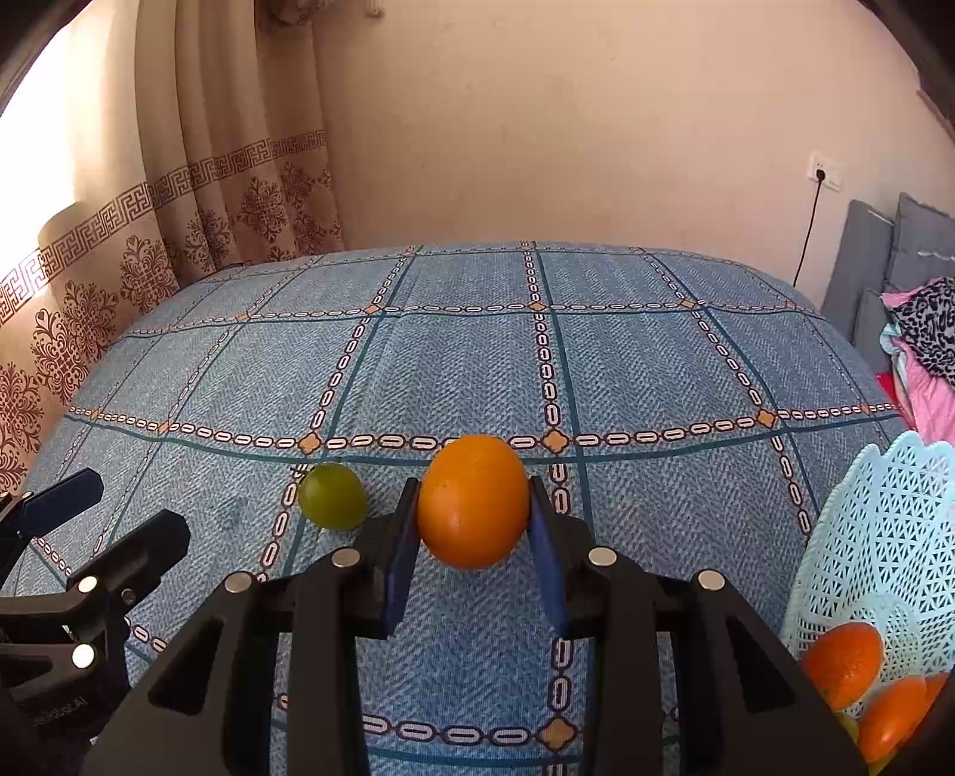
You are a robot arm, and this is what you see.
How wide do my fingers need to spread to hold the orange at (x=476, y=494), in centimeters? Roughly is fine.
About 3 cm
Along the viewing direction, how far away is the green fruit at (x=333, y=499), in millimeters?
About 133 mm
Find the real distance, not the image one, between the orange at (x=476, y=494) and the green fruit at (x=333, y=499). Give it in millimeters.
About 66 mm
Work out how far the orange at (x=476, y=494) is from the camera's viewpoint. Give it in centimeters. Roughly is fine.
About 10 cm
